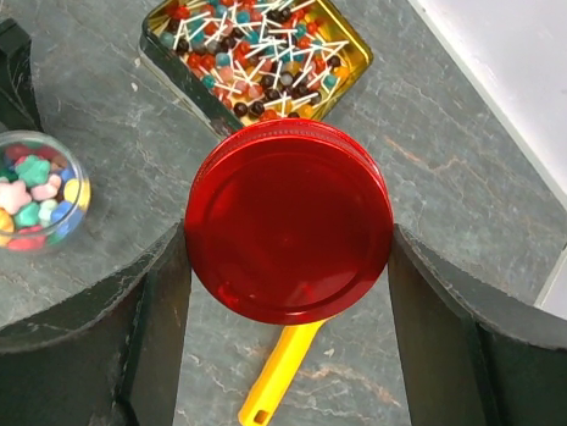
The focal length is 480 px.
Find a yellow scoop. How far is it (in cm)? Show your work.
Pixel: (267, 393)
Edges: (266, 364), (292, 378)
Span in the image = √((292 - 266)² + (378 - 364)²) = 30 px
Physical span ≈ 2.5 cm
Distance = focal length × physical span / span in the image = 480 × 2.5 / 30 = 40.0 cm
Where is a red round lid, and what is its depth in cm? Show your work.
Pixel: (289, 219)
Edges: (184, 221), (392, 221)
Span in the image = 392 - 184 = 208 px
Physical span ≈ 6.2 cm
Distance = focal length × physical span / span in the image = 480 × 6.2 / 208 = 14.3 cm
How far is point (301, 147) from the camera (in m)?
0.14
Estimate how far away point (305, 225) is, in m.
0.14
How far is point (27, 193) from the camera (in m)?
0.33
